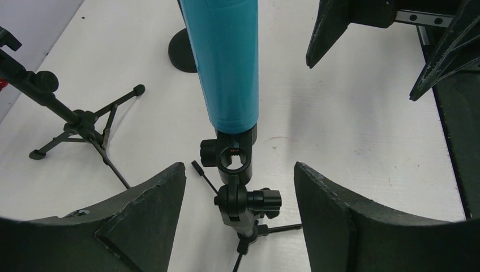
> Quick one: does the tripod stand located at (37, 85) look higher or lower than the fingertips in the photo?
The tripod stand located at (37, 85) is higher in the photo.
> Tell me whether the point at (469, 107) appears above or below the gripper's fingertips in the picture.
In the picture, the point at (469, 107) is above the gripper's fingertips.
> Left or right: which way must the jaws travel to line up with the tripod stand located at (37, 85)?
Left, as far as I can tell.
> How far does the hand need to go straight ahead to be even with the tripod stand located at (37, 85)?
Close to 11.1 cm.
